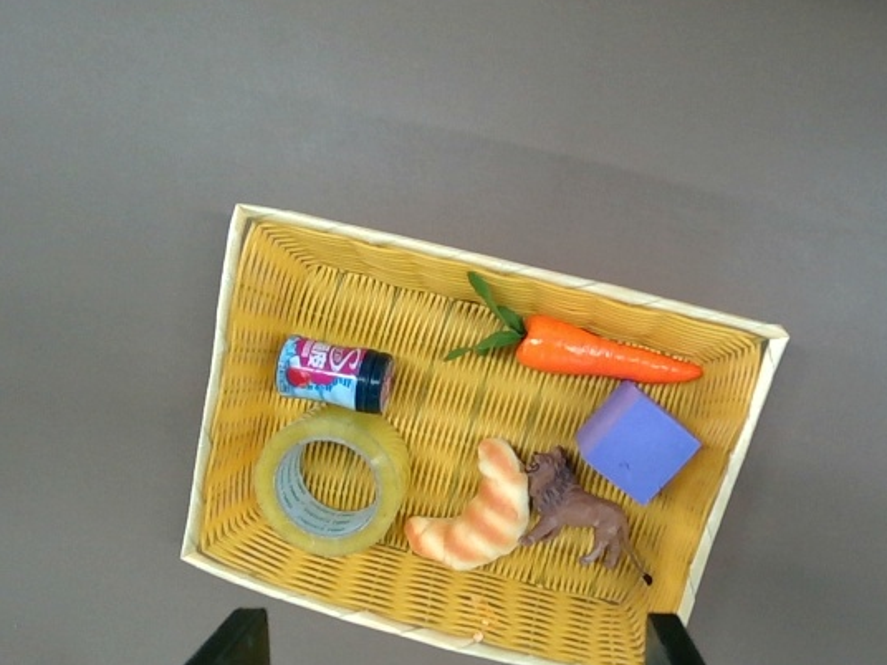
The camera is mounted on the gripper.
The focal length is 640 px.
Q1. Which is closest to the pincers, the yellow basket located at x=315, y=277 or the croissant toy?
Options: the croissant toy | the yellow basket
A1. the croissant toy

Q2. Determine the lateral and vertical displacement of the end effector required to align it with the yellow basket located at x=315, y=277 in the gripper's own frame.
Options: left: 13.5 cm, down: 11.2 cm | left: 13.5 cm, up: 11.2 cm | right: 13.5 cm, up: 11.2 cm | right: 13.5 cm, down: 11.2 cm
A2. left: 13.5 cm, up: 11.2 cm

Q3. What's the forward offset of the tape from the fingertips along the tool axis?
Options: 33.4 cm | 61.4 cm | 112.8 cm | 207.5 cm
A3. 33.4 cm

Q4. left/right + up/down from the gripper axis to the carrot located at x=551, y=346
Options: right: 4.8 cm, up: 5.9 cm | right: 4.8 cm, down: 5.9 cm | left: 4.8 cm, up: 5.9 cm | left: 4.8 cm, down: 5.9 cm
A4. right: 4.8 cm, up: 5.9 cm

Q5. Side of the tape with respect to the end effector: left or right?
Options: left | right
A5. left

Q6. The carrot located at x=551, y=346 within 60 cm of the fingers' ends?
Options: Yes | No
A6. Yes

